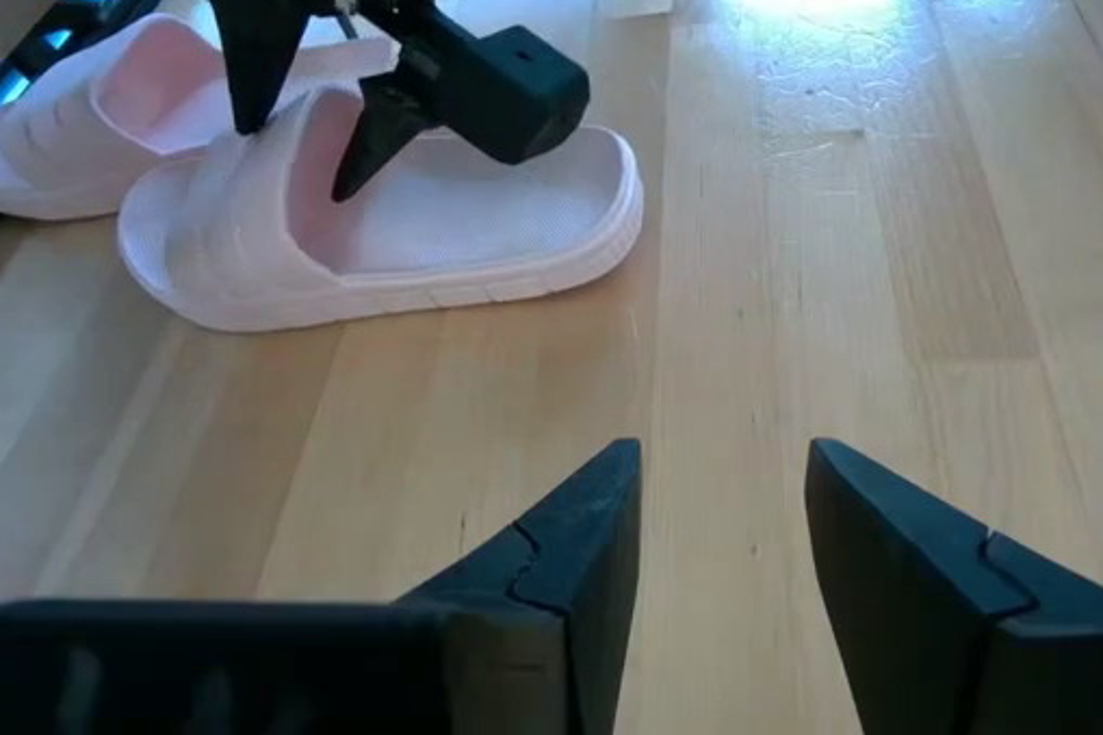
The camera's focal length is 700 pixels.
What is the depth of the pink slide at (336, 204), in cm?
33.2
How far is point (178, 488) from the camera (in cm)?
28.2
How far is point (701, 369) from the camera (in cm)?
27.8
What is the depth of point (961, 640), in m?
0.06
